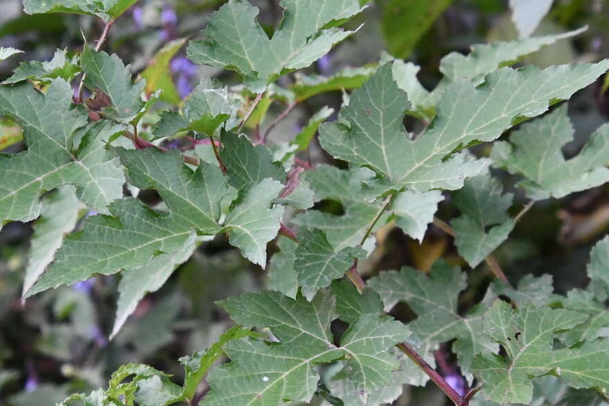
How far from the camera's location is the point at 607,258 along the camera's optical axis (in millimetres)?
1229

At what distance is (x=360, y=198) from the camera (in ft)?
3.54

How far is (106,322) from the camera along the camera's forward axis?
2.51m

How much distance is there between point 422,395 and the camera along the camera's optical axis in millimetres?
2186

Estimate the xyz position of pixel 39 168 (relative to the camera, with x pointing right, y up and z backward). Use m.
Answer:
(-0.22, 0.03, -0.99)

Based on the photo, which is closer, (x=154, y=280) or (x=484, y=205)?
(x=154, y=280)

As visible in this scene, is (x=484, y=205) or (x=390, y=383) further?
(x=484, y=205)

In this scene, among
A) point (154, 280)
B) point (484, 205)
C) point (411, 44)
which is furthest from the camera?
point (411, 44)

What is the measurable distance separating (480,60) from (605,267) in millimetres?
271

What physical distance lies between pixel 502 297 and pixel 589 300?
0.26ft

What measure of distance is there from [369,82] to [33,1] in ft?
0.98

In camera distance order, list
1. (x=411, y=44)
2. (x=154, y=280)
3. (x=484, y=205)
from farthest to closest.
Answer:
(x=411, y=44)
(x=484, y=205)
(x=154, y=280)

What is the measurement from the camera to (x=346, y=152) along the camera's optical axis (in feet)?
3.38

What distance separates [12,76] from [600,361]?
1.79 ft

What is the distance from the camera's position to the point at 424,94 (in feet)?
4.39

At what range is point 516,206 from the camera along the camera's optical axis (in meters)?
2.25

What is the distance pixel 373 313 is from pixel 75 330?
158cm

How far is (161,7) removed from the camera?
7.96 ft

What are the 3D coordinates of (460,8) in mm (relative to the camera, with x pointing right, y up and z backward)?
(373, 470, -2944)

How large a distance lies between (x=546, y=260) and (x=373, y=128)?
136 centimetres

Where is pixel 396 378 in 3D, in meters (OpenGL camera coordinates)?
(0.09, -0.17, -1.18)

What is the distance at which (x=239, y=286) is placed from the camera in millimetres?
2334

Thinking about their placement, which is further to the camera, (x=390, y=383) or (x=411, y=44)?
(x=411, y=44)
